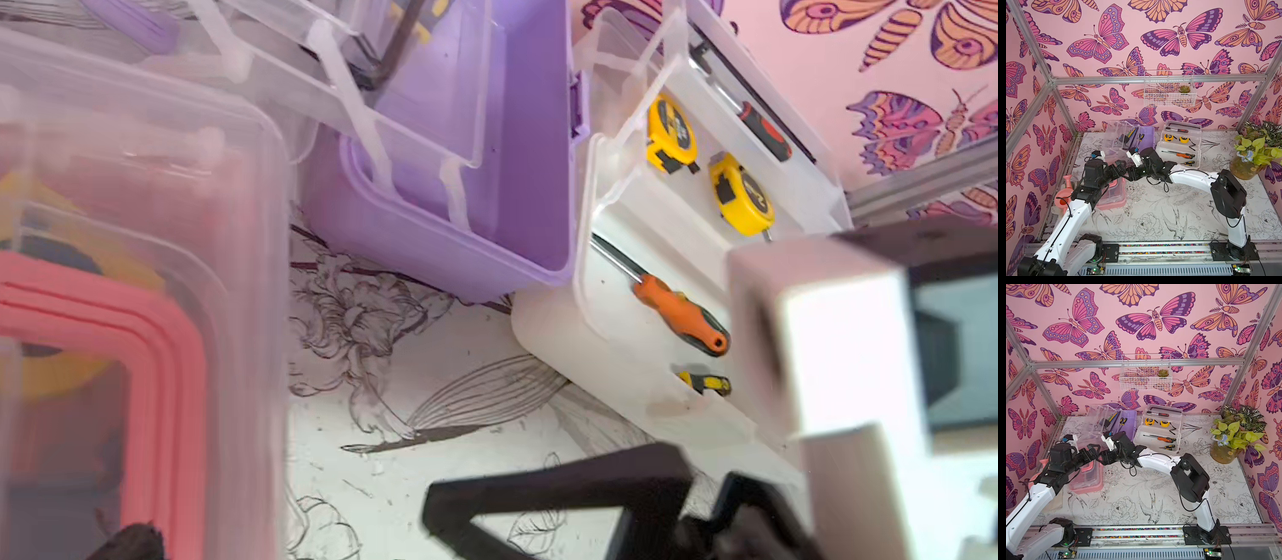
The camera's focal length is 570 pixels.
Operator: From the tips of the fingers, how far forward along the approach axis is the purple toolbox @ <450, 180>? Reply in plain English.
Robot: Depth-wise, along the approach, the purple toolbox @ <450, 180> lies in front of the fingers by 197 millimetres.
